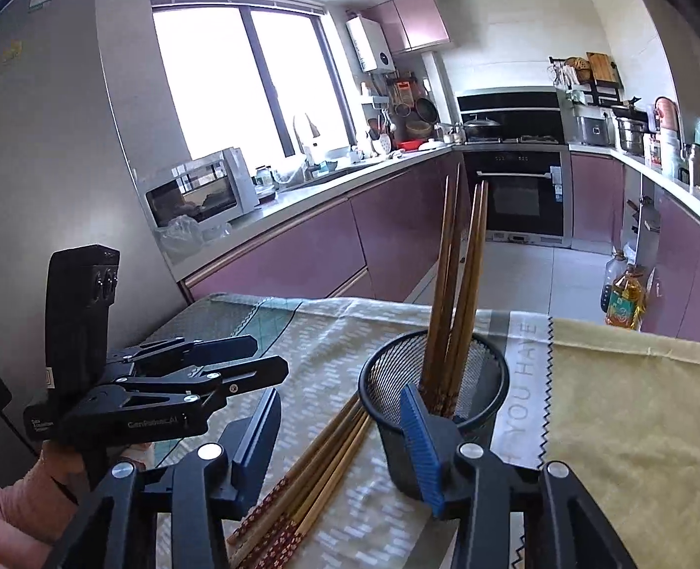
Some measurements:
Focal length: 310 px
the surface at 390,120 range from camera ... 228.6 centimeters
the surface at 197,350 range from camera ... 21.1 centimeters
the surface at 350,498 range from camera ... 19.2 centimeters
the surface at 340,203 range from camera ... 115.7 centimeters
the surface at 178,172 range from camera ... 80.0 centimeters
the surface at 385,135 range from camera ... 220.8 centimeters
Euclidean the surface at 197,350–the surface at 385,135 ... 238.2 centimeters
